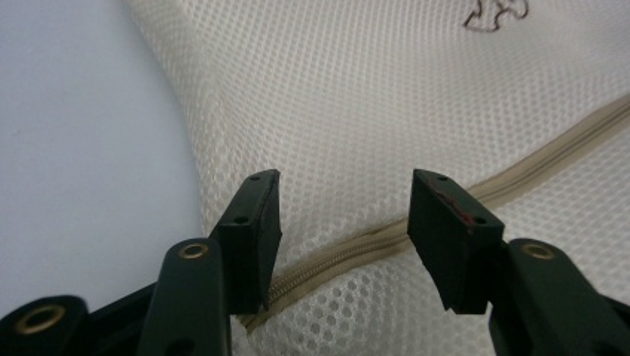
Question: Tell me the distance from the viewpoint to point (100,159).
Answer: About 134 millimeters.

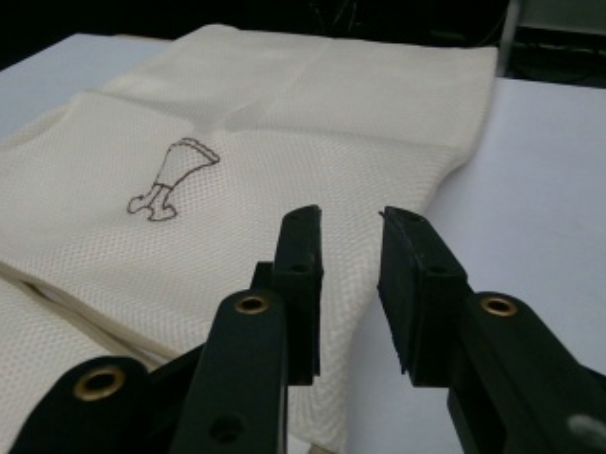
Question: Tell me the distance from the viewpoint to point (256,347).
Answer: About 62 millimeters.

